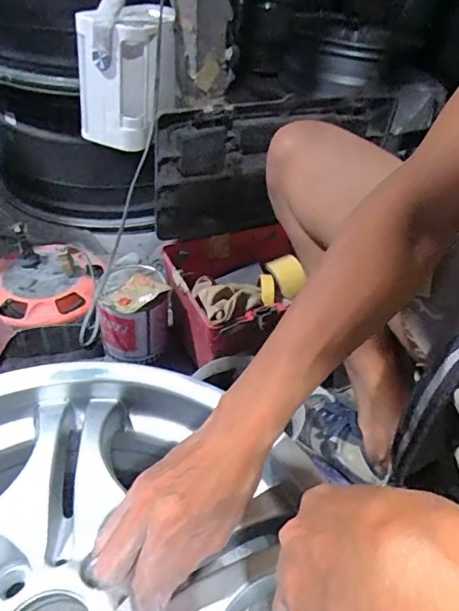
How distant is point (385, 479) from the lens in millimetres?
583

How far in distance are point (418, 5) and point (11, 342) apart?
1.35 metres

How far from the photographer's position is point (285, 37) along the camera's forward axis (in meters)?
1.12

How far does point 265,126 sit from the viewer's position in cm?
70.8

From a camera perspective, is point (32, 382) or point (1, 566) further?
point (32, 382)

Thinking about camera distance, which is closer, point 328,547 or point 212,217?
point 328,547

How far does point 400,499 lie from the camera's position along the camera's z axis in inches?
7.75

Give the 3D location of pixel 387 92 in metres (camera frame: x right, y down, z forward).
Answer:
(0.451, -0.610, 1.361)

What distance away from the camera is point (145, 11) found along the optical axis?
640 millimetres

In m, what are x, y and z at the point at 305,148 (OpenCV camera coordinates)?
(0.084, -0.171, 0.523)

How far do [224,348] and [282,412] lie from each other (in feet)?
1.00

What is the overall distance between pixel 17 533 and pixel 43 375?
5.58 inches

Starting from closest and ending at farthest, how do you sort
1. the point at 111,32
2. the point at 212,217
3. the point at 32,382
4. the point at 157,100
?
the point at 32,382, the point at 111,32, the point at 157,100, the point at 212,217

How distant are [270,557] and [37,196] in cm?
85.7

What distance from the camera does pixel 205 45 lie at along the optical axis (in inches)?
25.65

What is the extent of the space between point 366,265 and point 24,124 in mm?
754

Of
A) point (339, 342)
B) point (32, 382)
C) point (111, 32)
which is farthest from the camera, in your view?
point (111, 32)

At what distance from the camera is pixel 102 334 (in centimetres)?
72.7

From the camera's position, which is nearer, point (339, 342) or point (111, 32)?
point (339, 342)

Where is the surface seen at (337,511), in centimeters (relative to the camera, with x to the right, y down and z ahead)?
(5.0, 9.5, 22.2)

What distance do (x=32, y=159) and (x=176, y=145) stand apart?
41.4 centimetres

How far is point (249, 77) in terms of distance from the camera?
3.830 feet

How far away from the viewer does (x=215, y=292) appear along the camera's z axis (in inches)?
25.48
